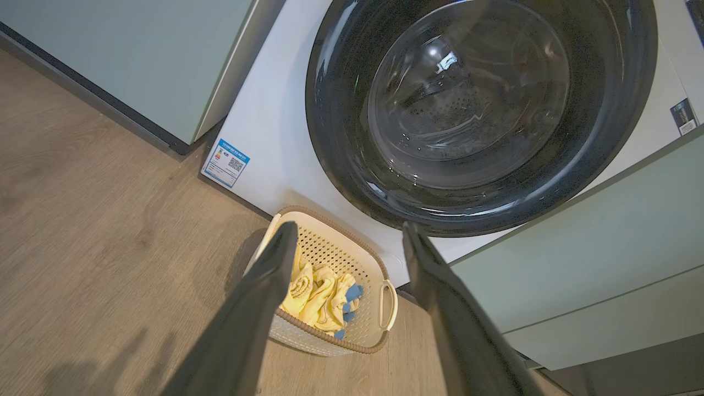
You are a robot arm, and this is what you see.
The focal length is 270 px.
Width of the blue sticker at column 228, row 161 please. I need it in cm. 6.9
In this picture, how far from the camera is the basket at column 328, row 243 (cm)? 62.2
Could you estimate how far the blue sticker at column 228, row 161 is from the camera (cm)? 56.8
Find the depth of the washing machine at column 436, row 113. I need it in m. 0.456
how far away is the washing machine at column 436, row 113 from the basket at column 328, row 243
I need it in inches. 14.2
